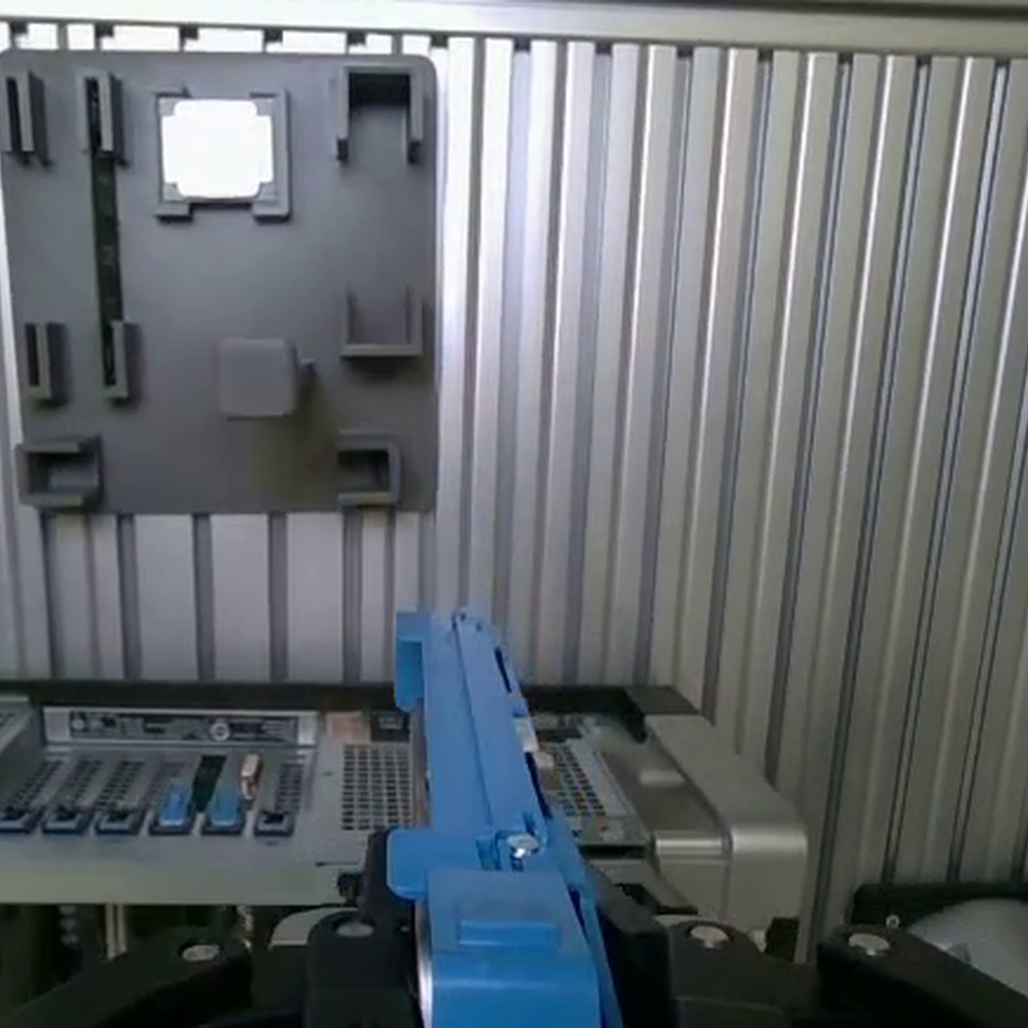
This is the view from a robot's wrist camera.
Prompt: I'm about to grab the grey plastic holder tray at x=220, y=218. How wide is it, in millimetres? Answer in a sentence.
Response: Side to side, the width of the grey plastic holder tray at x=220, y=218 is about 207 millimetres.

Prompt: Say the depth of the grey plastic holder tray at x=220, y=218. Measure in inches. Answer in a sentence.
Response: The grey plastic holder tray at x=220, y=218 sits 17.7 inches from the camera.

